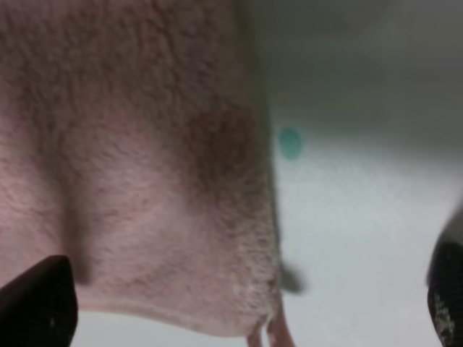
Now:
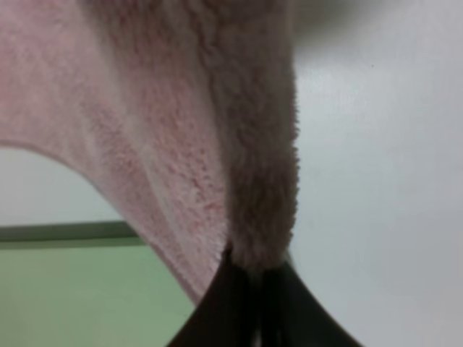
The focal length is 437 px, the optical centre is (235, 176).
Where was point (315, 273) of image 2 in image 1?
out of view
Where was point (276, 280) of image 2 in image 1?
on the gripper
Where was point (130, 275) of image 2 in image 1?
out of view
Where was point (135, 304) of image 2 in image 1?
out of view
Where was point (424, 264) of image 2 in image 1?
out of view
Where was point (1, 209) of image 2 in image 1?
out of view
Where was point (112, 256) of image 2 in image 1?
out of view
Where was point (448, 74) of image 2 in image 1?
out of view
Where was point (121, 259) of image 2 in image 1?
out of view
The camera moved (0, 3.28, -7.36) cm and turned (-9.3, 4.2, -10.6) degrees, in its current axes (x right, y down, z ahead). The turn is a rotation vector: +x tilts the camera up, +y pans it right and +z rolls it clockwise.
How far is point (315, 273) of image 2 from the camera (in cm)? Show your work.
Same point in image 1: out of view, so can't triangulate
Estimated depth ≈ 27.7 cm
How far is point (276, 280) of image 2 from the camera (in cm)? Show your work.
Same point in image 1: it moves with the camera, so can't triangulate
Estimated depth ≈ 10.3 cm
